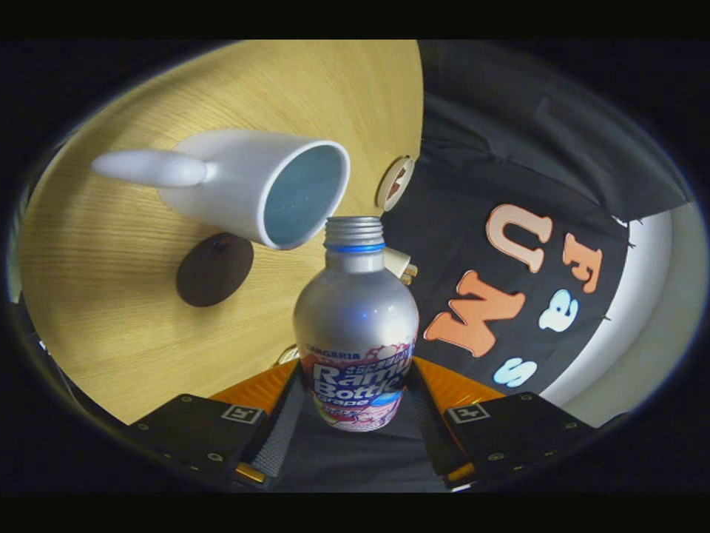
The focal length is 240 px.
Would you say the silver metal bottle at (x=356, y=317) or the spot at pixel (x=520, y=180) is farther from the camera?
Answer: spot at pixel (x=520, y=180)
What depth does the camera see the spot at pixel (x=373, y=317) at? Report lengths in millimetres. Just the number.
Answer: 102
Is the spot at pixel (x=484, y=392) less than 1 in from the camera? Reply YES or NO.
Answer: NO
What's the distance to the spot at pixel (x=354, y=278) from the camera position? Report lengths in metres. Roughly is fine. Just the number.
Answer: 0.11
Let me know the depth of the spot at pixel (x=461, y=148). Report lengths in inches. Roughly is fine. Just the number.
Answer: 30
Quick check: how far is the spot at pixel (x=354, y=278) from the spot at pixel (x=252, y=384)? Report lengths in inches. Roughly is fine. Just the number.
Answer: 3
